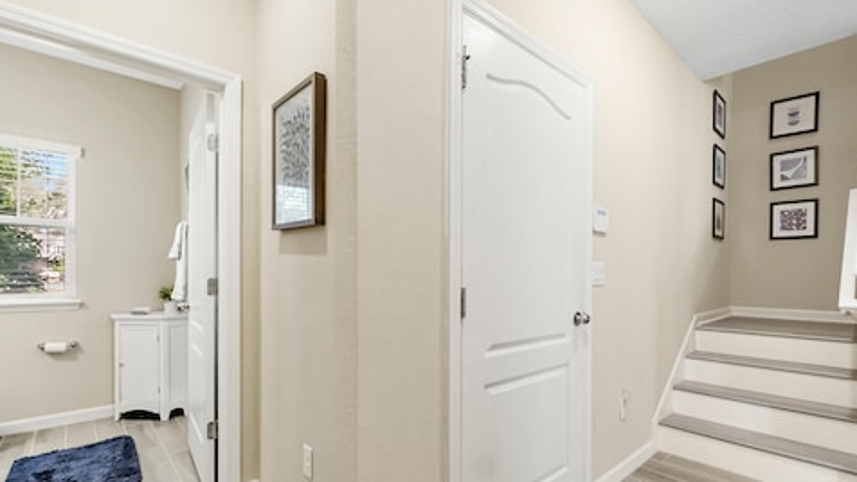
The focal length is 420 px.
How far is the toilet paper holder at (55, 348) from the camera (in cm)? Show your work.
Endpoints: (37, 348), (79, 346)
Physical size ≈ 31.1 cm
Size in the image = √((79 − 37)² + (348 − 346)²) = 42 px
Distance = focal length × physical size / size in the image = 420 × 31.1 / 42 = 311.0 cm
